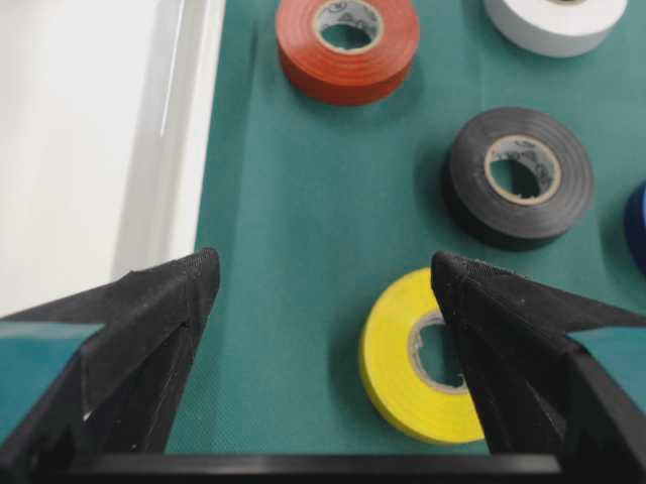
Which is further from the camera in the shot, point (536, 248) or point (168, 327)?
point (536, 248)

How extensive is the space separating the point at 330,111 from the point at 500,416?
0.753ft

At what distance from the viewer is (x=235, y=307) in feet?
0.94

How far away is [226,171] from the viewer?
1.024 feet

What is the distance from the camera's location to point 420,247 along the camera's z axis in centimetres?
30.6

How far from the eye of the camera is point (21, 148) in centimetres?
30.6

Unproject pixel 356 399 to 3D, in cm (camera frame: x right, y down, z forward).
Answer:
(1.9, 7.0, 27.7)

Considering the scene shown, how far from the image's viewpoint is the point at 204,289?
153 mm

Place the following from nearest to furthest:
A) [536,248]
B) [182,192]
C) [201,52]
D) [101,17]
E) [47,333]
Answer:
[47,333], [182,192], [201,52], [536,248], [101,17]

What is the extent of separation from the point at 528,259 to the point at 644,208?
5.9 cm

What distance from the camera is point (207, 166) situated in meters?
0.31

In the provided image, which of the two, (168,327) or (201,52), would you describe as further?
(201,52)

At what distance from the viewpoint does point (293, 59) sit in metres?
0.32

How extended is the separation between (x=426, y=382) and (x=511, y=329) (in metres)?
0.16

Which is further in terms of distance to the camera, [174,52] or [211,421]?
[174,52]

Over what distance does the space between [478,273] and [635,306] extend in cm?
20.6

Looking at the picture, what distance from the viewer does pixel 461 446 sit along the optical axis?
0.895 feet

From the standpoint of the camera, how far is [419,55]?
0.35m

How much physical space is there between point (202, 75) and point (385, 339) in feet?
0.45

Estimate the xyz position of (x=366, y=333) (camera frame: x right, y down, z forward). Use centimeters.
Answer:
(2.3, 4.0, 26.9)

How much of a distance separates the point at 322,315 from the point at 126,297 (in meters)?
0.17

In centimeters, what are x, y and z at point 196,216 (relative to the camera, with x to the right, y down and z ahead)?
(-4.6, -0.9, 25.7)

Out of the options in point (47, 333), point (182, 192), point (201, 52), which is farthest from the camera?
point (201, 52)
